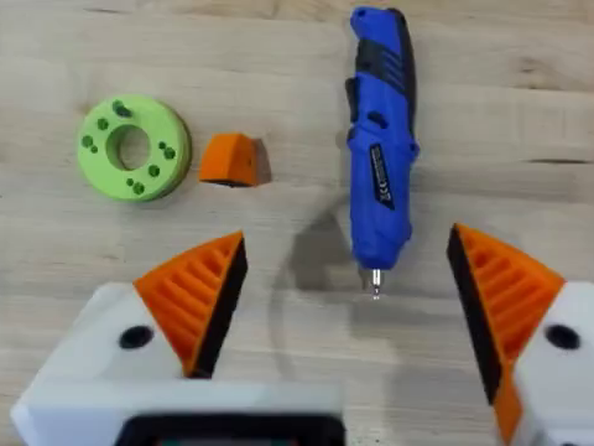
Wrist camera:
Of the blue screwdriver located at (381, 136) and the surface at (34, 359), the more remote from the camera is the surface at (34, 359).
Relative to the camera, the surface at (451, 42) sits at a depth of 36.8 centimeters.
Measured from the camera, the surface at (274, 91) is 38.7 centimeters away.
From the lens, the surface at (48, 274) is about 41.7 centimeters away.
